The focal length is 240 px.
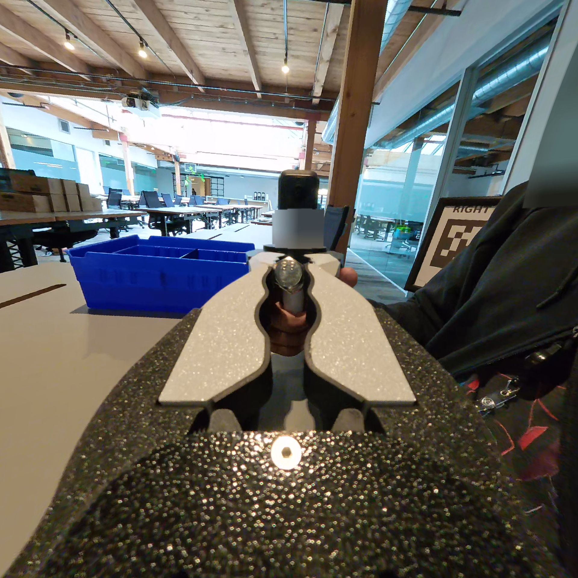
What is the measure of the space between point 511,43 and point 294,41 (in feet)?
10.133

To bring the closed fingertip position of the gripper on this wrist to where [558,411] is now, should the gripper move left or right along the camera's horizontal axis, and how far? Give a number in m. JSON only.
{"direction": "right", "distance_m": 0.215}

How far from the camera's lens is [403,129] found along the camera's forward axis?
166.93 inches

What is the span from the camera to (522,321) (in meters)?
0.243

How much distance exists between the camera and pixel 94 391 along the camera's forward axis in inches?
9.89

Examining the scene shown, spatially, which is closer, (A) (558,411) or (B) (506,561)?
(B) (506,561)

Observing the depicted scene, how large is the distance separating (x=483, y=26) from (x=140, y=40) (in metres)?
4.674

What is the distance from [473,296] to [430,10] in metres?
3.800

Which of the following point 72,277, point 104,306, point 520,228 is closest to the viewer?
point 520,228

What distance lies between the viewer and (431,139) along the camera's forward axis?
13.081 feet

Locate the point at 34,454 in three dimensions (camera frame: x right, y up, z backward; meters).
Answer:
(-0.198, -0.128, -0.189)

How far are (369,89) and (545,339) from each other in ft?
5.798

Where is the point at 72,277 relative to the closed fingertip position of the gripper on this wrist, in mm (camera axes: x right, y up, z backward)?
(-499, 17, -415)

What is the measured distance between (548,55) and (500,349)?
2509mm

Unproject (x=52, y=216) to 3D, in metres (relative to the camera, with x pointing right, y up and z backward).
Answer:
(-1.695, 0.517, -1.738)

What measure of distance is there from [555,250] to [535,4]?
109.88 inches

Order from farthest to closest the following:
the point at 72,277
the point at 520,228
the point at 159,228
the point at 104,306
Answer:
the point at 159,228 > the point at 72,277 > the point at 104,306 > the point at 520,228

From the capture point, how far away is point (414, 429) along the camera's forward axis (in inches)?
2.29

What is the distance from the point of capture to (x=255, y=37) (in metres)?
3.712

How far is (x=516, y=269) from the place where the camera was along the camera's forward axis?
270 mm

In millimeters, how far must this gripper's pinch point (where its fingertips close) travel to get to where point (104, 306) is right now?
427

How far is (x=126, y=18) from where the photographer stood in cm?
351.6

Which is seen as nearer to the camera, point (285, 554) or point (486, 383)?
point (285, 554)

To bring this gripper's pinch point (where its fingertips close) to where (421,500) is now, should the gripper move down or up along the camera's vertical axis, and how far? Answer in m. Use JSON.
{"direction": "down", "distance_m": 0.048}

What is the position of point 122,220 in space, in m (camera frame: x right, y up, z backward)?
(-1.876, 0.770, -2.726)

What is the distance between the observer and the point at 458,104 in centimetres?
245.9

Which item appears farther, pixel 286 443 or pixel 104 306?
pixel 104 306
